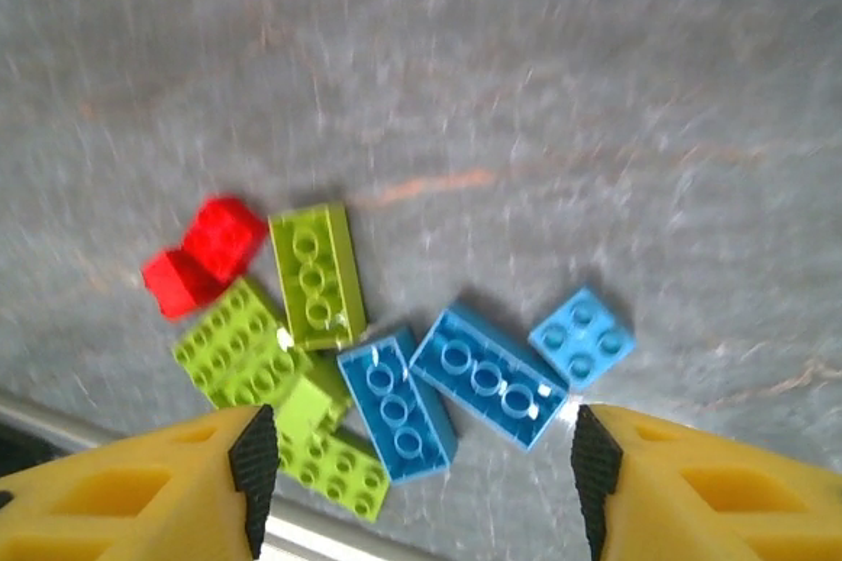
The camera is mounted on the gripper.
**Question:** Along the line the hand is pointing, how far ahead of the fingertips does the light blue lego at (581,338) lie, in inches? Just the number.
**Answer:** 4.8

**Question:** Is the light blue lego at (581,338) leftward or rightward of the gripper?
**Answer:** right

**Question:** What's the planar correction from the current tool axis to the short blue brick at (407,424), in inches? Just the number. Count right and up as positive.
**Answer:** (-0.3, -5.1)

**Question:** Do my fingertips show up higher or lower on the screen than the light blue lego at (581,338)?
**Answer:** lower

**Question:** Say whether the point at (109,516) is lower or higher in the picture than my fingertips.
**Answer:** lower

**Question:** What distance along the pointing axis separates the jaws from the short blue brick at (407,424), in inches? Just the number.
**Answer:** 5.0

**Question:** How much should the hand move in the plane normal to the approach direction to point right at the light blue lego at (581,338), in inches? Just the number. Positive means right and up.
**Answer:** (2.6, -3.0)

